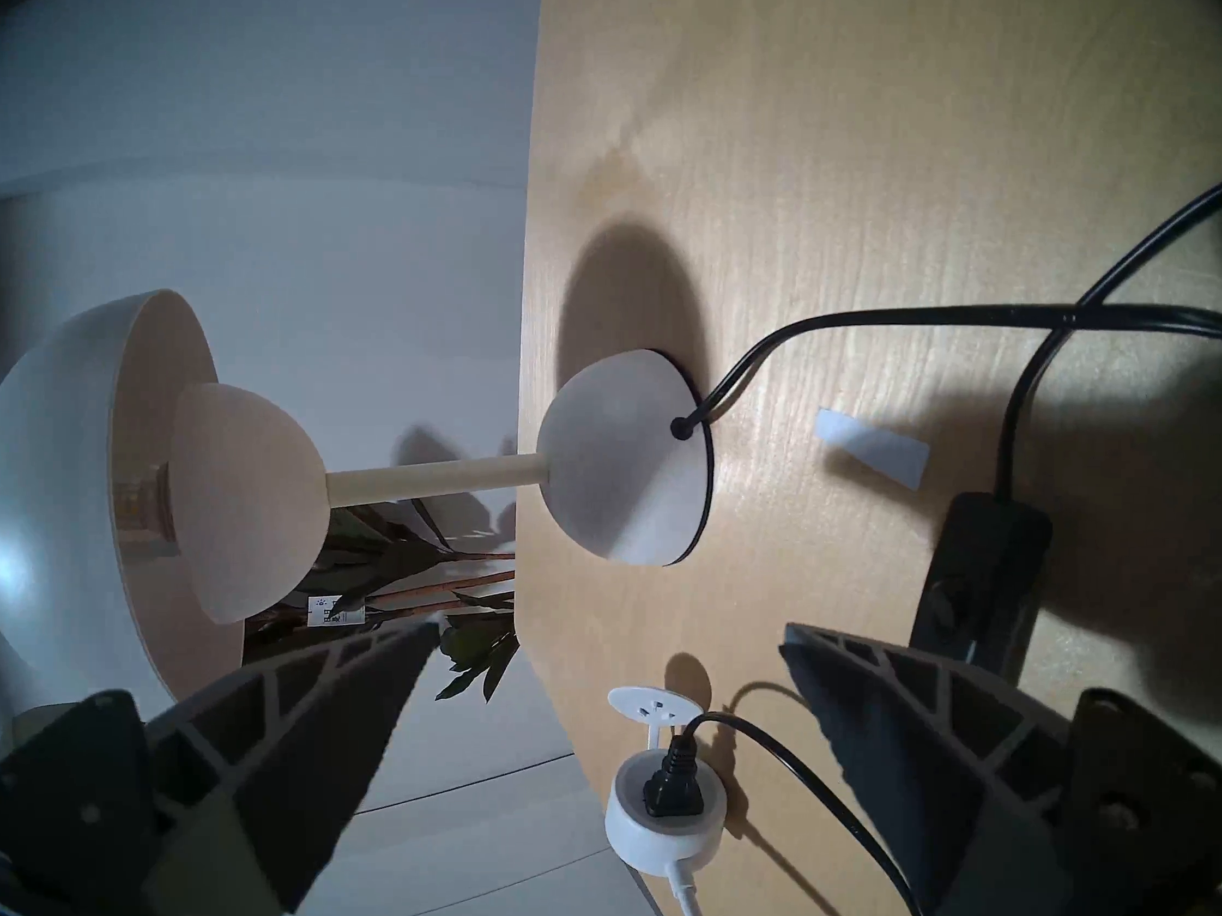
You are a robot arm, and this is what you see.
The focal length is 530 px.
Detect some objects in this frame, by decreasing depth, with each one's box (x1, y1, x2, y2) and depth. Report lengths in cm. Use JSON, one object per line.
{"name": "green potted plant", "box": [244, 500, 519, 701], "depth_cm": 127.0}
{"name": "white paper piece", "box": [307, 595, 366, 627], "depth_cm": 117.5}
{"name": "black power plug", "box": [644, 732, 704, 818], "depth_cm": 23.6}
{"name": "white paper piece", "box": [814, 409, 930, 490], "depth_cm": 15.9}
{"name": "black power plug", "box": [908, 493, 1052, 684], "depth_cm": 11.9}

